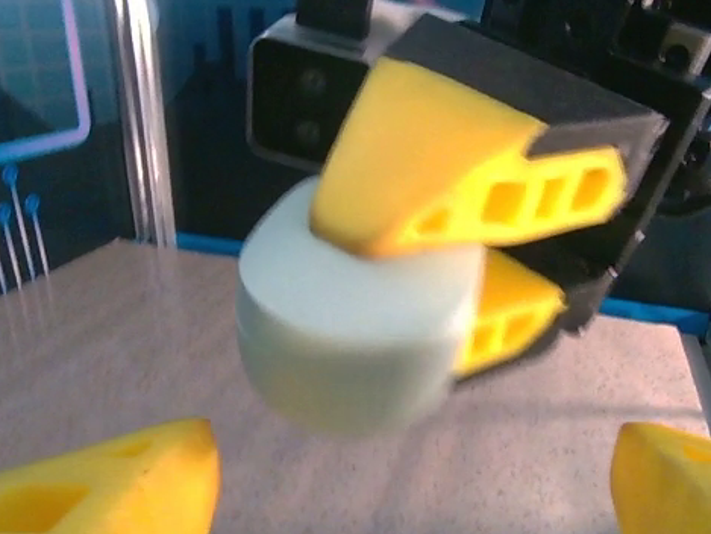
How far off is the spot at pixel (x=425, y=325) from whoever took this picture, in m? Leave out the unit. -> 0.089
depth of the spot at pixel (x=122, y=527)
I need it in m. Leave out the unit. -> 0.069
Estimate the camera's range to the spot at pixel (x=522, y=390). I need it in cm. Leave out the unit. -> 50.4
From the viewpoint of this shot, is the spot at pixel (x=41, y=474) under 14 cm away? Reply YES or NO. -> YES
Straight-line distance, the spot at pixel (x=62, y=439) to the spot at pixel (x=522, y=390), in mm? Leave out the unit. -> 361
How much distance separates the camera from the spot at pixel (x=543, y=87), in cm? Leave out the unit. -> 10.8
